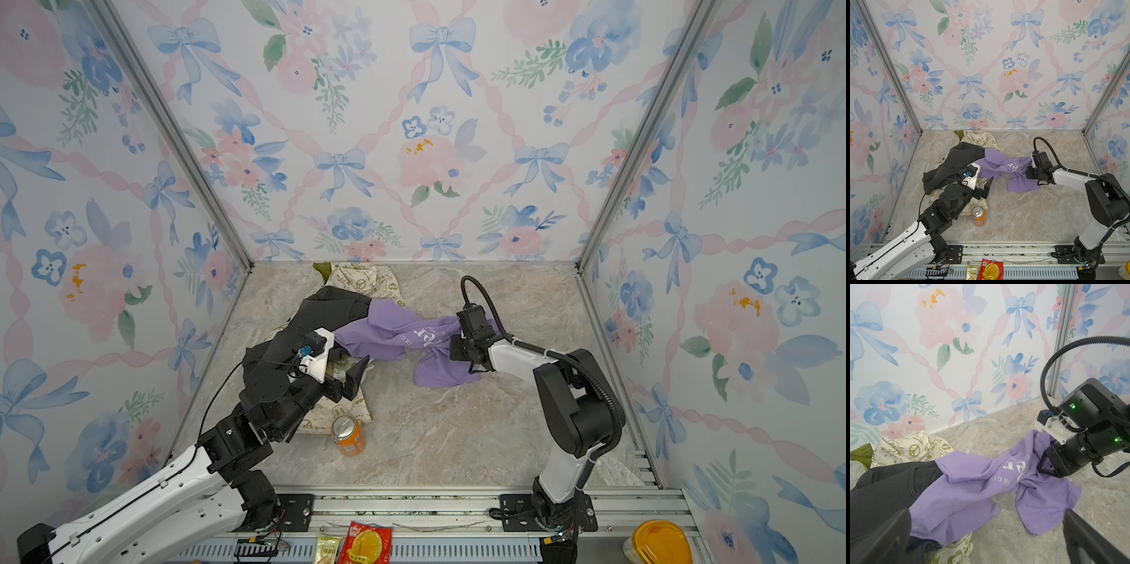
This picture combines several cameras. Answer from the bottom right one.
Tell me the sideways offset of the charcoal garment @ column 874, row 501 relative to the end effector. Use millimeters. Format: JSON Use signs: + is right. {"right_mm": -207}
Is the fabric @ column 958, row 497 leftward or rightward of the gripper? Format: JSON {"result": "left"}
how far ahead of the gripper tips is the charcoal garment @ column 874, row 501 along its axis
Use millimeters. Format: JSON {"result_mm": 146}
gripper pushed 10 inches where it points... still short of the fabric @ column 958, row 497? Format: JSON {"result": false}
